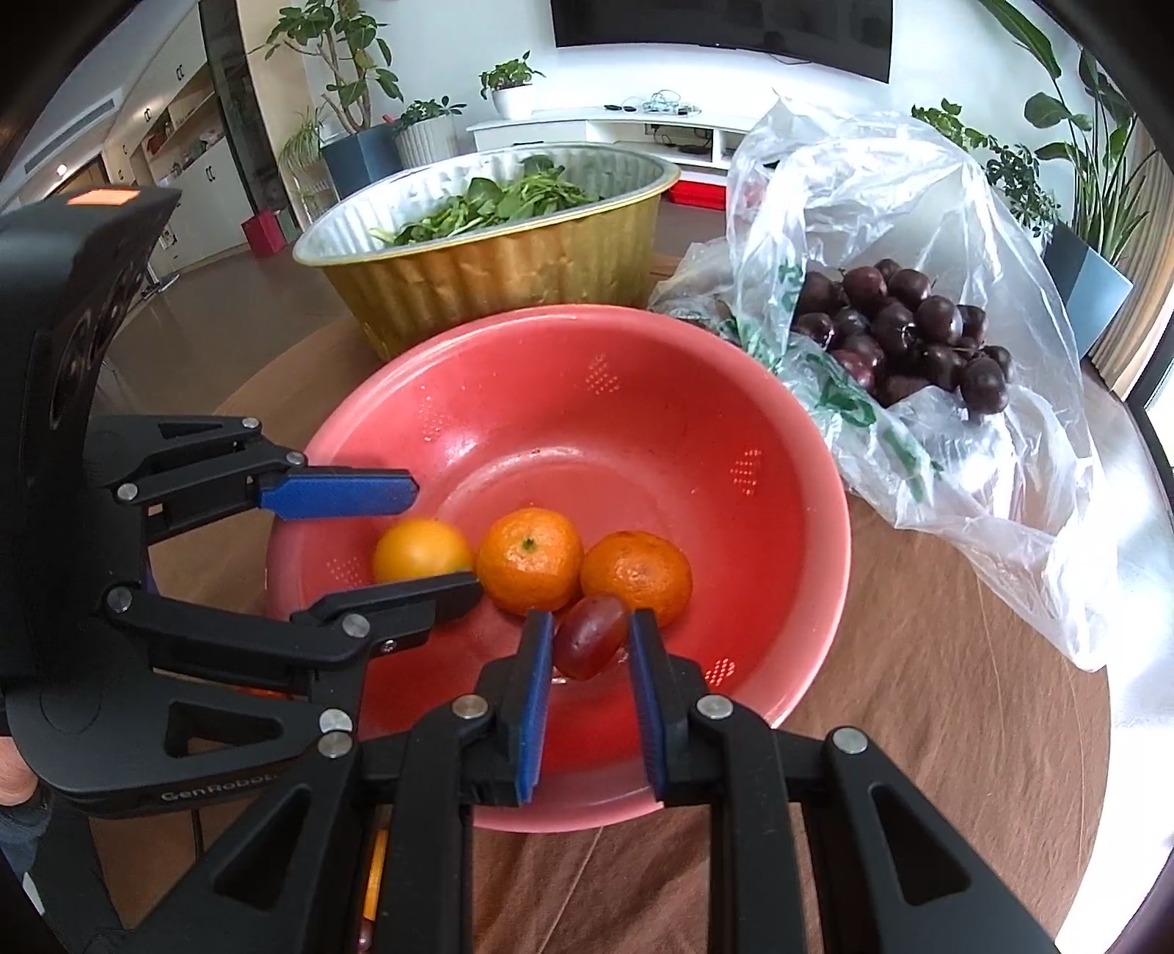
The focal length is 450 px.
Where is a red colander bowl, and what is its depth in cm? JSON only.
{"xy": [661, 382], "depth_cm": 18.5}
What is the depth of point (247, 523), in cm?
20.8
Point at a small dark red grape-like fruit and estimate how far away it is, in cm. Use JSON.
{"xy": [591, 635], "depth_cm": 12.2}
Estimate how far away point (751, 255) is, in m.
0.18
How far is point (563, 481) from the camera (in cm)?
20.2
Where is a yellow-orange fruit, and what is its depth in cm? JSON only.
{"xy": [420, 551], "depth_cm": 14.9}
